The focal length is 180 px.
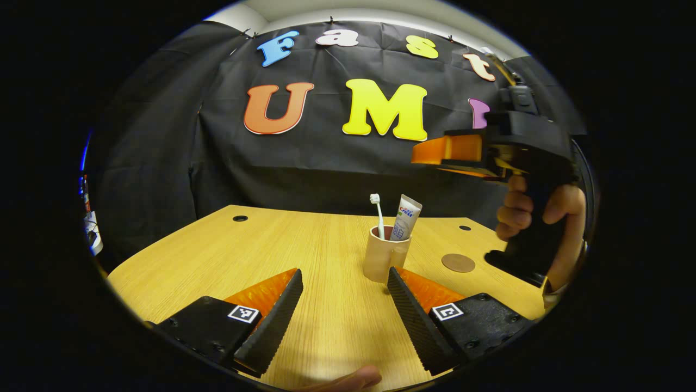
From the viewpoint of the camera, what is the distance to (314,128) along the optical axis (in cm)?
59.6

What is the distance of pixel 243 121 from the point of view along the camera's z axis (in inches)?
21.80

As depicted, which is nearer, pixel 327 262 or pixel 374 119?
pixel 327 262

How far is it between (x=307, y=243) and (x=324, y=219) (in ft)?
0.599

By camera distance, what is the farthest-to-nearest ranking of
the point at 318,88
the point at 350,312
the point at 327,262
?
1. the point at 318,88
2. the point at 327,262
3. the point at 350,312

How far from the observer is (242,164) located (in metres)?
0.590

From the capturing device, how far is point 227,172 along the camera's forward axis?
1.944ft

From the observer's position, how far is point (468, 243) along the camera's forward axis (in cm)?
40.2

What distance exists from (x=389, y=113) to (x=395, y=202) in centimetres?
40.5

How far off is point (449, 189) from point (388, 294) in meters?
0.618

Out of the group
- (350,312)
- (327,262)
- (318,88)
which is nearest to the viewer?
(350,312)

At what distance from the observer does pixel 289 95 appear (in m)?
0.562

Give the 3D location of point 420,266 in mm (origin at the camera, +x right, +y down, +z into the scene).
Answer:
(152, 152, 305)

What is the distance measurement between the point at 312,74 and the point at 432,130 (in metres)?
0.577

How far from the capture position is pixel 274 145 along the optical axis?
592 millimetres

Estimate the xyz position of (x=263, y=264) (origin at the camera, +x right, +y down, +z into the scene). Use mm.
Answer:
(-150, 135, 273)

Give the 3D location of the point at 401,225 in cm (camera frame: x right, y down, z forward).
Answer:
(8.4, 4.3, 25.1)

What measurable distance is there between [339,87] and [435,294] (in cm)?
76.6

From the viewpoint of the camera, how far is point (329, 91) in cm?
57.5

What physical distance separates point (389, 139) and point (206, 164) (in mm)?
778

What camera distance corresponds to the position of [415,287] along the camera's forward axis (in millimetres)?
104

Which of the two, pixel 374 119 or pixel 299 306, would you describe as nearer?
pixel 299 306

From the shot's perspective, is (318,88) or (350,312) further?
(318,88)
